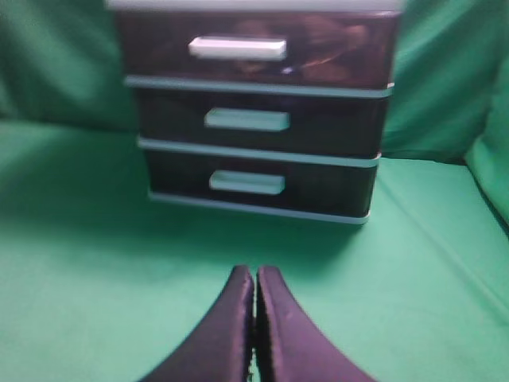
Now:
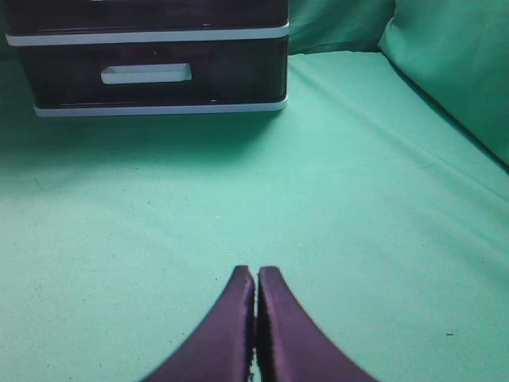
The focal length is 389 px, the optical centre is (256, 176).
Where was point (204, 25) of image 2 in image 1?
[303, 150]
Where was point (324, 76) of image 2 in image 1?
[406, 189]
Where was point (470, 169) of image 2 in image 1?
out of view
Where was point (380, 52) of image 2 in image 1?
[465, 166]
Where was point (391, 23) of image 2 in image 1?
[480, 141]
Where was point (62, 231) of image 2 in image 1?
[166, 331]
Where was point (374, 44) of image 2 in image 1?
[460, 156]
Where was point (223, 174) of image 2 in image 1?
[304, 293]
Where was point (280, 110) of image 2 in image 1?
[361, 224]
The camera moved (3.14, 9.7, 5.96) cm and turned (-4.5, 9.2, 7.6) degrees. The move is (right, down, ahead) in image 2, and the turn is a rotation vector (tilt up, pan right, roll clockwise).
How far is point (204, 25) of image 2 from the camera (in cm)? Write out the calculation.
Match in image 1: (303, 150)
Lens distortion: small
With the camera's turn undone = (303, 150) rotated by (4.5, -9.2, -7.6) degrees = (235, 117)
Parallax in y = 117 - 25 = 92 px
Pixels from centre = 117 - 176 = -59 px
Depth = (focal length · move down - pixels from centre · move ahead) / parallax = (389 · 9.7 - (-59) · 5.96) / 92 = (3773.3 - (-351.64)) / 92 = 4124.94 / 92 = 44.8 cm
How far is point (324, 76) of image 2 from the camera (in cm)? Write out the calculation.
Match in image 1: (406, 189)
Lens distortion: small
With the camera's turn undone = (406, 189) rotated by (4.5, -9.2, -7.6) degrees = (337, 144)
Parallax in y = 144 - 76 = 68 px
Pixels from centre = 144 - 176 = -32 px
Depth = (focal length · move down - pixels from centre · move ahead) / parallax = (389 · 9.7 - (-32) · 5.96) / 68 = (3773.3 - (-190.72)) / 68 = 3964.02 / 68 = 58.3 cm
